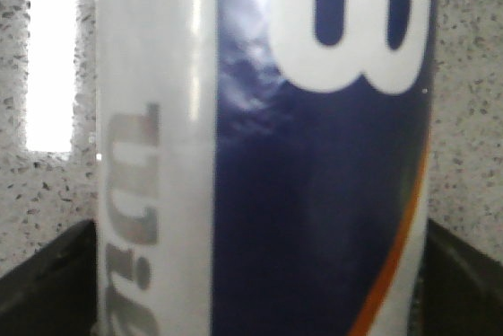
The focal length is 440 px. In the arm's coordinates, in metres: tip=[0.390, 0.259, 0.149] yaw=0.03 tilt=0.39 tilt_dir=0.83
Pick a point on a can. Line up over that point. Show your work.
Can: at (264, 46)
Where the gripper would land: (250, 247)
Offset right in the picture ~ -0.011 m, after correcting for the viewing angle (in raw pixels, the point is right of the landing spot)
Offset up in the picture ~ 0.047 m
Picture right, in the arm's axes = (cos(yaw), sin(yaw)) = (cos(0.03), sin(0.03)) = (1.000, 0.030)
Picture up, in the arm's axes = (-sin(yaw), cos(yaw)) = (-0.030, 1.000)
Move = offset right * picture right + offset up * picture up = -0.011 * (1.000, 0.030) + 0.047 * (-0.030, 1.000) = (-0.012, 0.047) m
Goal = tip + move = (0.390, 0.259) + (-0.012, 0.047) = (0.378, 0.306) m
Distance to move = sqrt((-0.012)**2 + 0.047**2) = 0.049 m
Lined up before the move (within 0.02 m)? 0.049 >= 0.02, so no
